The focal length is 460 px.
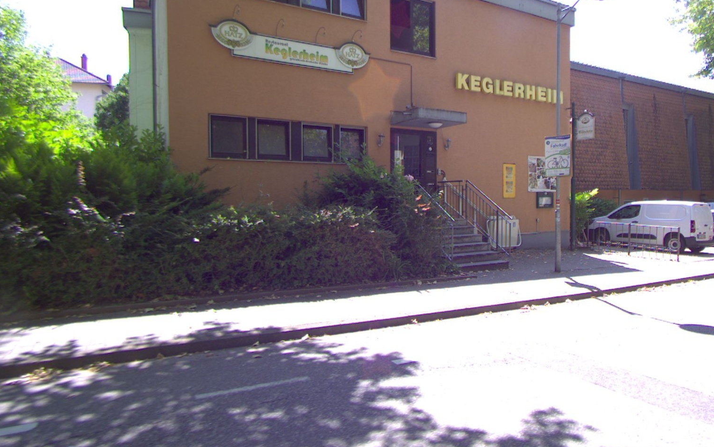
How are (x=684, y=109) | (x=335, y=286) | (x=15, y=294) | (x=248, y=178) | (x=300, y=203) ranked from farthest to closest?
(x=684, y=109)
(x=248, y=178)
(x=300, y=203)
(x=335, y=286)
(x=15, y=294)

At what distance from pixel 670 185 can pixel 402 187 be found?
67.7 ft

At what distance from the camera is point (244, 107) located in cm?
1026

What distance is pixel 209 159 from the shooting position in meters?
10.0

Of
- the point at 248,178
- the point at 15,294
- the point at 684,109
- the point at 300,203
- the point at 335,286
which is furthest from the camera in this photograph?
the point at 684,109

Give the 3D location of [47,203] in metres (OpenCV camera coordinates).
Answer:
(-4.10, -0.26, 6.54)

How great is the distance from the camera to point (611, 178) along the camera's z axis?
20.7 m

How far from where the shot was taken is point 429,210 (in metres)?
9.05

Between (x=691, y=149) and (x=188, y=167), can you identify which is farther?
(x=691, y=149)

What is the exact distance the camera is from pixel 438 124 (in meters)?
11.9

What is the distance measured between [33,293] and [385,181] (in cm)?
640

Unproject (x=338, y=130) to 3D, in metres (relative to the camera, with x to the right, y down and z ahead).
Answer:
(-0.46, -2.22, 11.54)

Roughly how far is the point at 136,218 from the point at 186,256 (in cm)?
88

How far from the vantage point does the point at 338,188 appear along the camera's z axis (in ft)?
33.2

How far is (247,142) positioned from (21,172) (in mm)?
4527

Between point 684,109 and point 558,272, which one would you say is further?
point 684,109

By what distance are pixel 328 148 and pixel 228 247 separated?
15.4ft

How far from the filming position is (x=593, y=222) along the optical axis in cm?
1828

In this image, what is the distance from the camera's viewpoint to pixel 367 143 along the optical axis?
460 inches

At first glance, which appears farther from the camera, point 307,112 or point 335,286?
point 307,112

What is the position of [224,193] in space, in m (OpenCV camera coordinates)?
(-2.80, -0.62, 10.14)

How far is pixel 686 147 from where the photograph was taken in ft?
79.8

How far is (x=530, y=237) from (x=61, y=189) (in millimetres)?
12426
